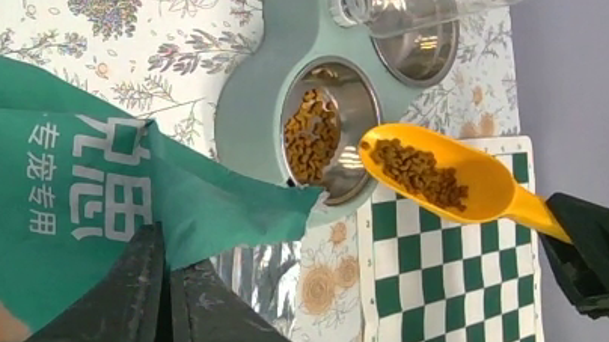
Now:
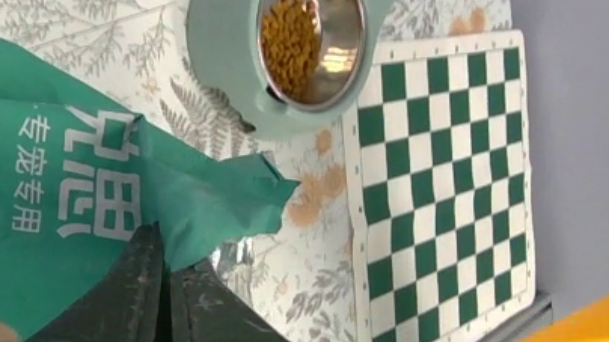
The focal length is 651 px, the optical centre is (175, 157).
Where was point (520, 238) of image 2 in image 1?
[530, 340]
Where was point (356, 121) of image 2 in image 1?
[370, 215]
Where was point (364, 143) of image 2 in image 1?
[377, 238]
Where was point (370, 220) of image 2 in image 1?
[381, 313]
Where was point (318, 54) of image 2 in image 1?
[335, 152]
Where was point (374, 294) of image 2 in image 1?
out of view
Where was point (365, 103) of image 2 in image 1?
[379, 199]
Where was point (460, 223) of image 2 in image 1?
[470, 321]
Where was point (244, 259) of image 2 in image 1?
out of view
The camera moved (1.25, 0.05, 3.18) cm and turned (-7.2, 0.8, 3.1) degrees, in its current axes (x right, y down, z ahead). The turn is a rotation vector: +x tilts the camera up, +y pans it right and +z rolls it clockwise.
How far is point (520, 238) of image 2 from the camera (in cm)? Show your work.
Match in image 1: (530, 340)
Lens distortion: small
Without the rotation = (530, 340) rotated by (7.2, -0.8, -3.1) degrees = (517, 235)
Shift in x = 517 - 520 = -3 px, too small to triangulate
Depth ~ 78.2 cm
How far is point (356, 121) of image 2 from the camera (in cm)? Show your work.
Match in image 1: (370, 215)
Lens distortion: small
Without the rotation = (370, 215) rotated by (7.2, -0.8, -3.1) degrees = (360, 123)
Shift in x = 360 - 356 = 4 px, too small to triangulate
Depth ~ 59.7 cm
